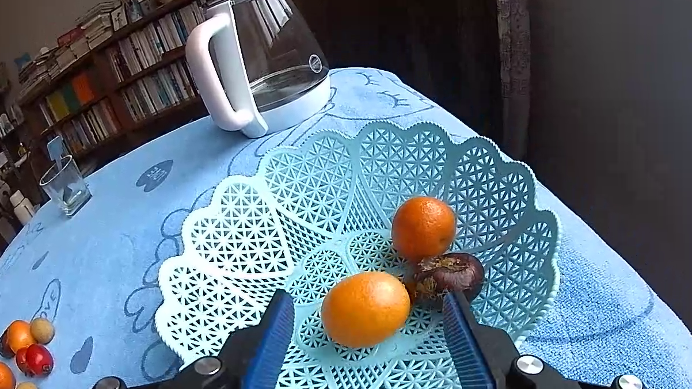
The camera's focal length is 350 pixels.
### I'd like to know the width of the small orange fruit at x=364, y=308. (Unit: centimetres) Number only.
4.2

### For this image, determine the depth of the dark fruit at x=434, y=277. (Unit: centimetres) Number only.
16.6

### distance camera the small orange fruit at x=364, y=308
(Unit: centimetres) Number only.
15.4

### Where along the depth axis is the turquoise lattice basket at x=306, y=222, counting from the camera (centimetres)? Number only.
25.5

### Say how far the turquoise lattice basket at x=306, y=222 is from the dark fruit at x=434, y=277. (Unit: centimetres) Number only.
11.8

